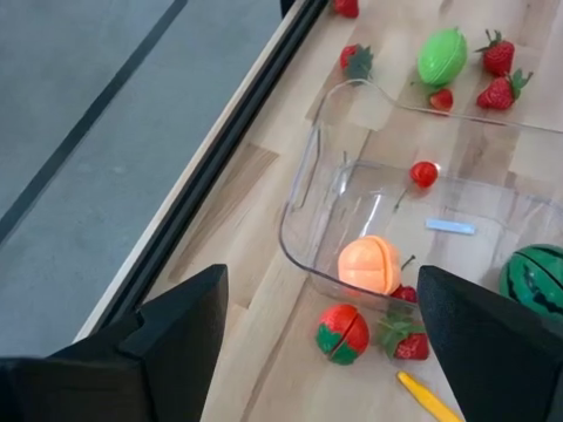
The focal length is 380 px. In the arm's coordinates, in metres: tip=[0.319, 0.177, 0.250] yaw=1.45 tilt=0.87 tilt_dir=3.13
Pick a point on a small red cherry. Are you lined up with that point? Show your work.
Small red cherry: at (422, 174)
Where the gripper would land if it went straight down: (340, 377)
Error right in the image ≈ 0.092 m
Error up in the image ≈ 0.179 m
Image right, in the arm's axes = (cos(yaw), sin(yaw)) = (cos(1.45), sin(1.45)) = (0.121, 0.993)
Image up, in the arm's axes = (-sin(yaw), cos(yaw)) = (-0.993, 0.121)
Move = error right · image right + error up · image up = 0.092 · (0.121, 0.993) + 0.179 · (-0.993, 0.121) = (-0.167, 0.113) m
New position = tip + move = (0.319, 0.177) + (-0.167, 0.113) = (0.152, 0.290) m
Distance to move = √((-0.167)² + 0.113²) = 0.202 m
Lined up (within 0.02 m)? 0.202 ≥ 0.02, so no
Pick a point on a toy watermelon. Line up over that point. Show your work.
Toy watermelon: at (545, 279)
Where the gripper would land if it went straight down: (340, 377)
Error right in the image ≈ 0.157 m
Error up in the image ≈ 0.058 m
Image right, in the arm's axes = (cos(yaw), sin(yaw)) = (cos(1.45), sin(1.45)) = (0.121, 0.993)
Image up, in the arm's axes = (-sin(yaw), cos(yaw)) = (-0.993, 0.121)
Move = error right · image right + error up · image up = 0.157 · (0.121, 0.993) + 0.058 · (-0.993, 0.121) = (-0.039, 0.163) m
New position = tip + move = (0.319, 0.177) + (-0.039, 0.163) = (0.280, 0.340) m
Distance to move = √((-0.039)² + 0.163²) = 0.168 m
Lined up before the move (within 0.02 m)? 0.168 ≥ 0.02, so no
